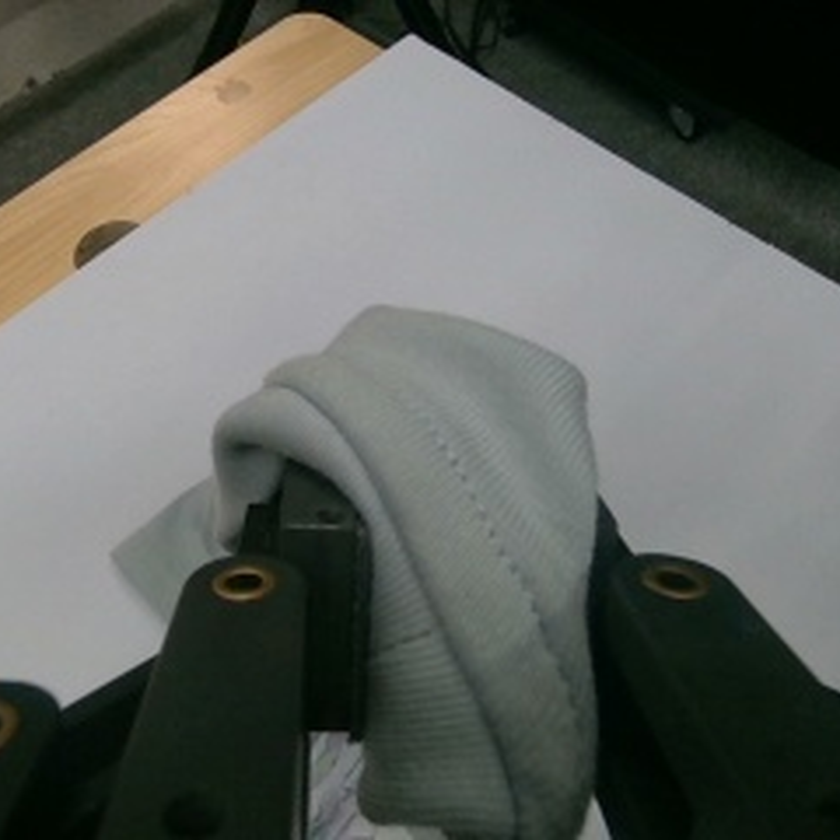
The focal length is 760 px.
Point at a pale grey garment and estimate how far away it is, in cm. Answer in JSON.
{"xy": [428, 411], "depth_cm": 8.6}
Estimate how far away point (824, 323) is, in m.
0.399
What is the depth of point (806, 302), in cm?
40.6
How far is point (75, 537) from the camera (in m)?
0.356
